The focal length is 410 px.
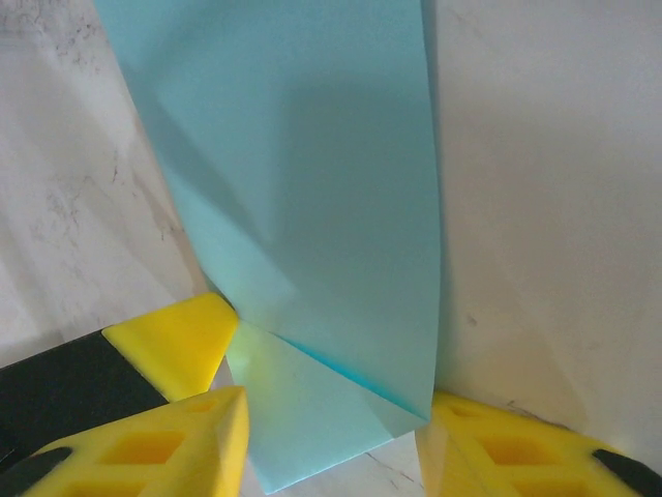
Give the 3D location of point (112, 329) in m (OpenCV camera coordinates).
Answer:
(-0.060, 0.021, 0.111)

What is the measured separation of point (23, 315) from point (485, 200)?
0.680 metres

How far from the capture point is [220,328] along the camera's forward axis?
0.433 ft

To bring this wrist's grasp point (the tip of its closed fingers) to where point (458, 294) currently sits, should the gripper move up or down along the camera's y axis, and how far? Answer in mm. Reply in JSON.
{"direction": "up", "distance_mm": 28}

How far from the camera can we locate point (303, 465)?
5.74 inches

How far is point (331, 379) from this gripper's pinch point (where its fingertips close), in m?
0.019

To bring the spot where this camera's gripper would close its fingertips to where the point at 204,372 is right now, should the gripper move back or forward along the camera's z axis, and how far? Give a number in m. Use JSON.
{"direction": "forward", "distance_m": 0.026}

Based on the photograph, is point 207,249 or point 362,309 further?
point 207,249

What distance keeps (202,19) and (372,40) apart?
0.048 meters

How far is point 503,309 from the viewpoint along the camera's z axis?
0.070m

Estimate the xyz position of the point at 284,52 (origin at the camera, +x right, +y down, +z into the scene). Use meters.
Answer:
(-0.009, -0.039, 0.079)

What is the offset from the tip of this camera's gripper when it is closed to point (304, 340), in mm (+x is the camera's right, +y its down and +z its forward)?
(-8, -11, 22)

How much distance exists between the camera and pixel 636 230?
52 mm

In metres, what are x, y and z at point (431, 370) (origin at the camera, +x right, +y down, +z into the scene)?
(0.021, 0.025, 0.085)

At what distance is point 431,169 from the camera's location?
0.068 metres

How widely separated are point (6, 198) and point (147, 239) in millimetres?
365

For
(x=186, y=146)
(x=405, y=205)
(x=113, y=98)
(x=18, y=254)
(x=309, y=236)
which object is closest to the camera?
(x=405, y=205)

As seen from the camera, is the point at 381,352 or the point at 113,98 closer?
the point at 381,352

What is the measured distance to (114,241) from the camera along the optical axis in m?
0.214

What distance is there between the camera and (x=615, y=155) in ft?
0.168

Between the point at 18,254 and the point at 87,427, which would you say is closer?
the point at 87,427

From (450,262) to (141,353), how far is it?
0.285 feet

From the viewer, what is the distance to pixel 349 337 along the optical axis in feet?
0.329

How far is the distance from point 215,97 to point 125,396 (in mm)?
81

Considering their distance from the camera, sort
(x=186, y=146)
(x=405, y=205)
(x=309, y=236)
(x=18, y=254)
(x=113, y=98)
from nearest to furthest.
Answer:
(x=405, y=205) < (x=309, y=236) < (x=186, y=146) < (x=113, y=98) < (x=18, y=254)

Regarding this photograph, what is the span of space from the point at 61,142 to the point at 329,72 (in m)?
0.203

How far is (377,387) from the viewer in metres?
0.100
